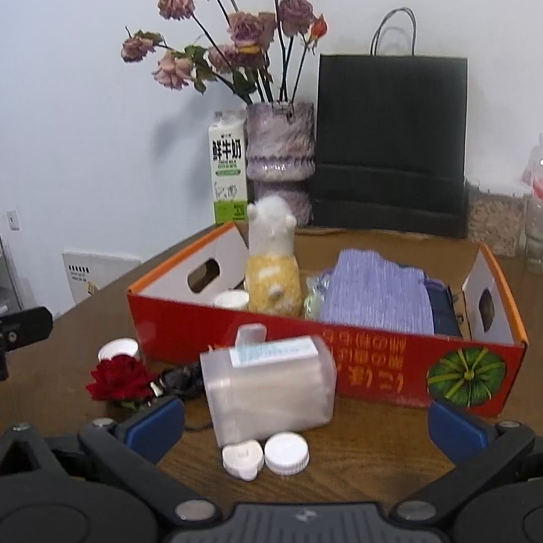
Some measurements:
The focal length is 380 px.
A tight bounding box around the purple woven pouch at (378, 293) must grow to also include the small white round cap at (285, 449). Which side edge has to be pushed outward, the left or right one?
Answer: left
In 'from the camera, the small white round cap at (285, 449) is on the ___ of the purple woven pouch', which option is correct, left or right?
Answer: left
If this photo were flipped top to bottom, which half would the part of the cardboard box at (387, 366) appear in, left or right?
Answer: right
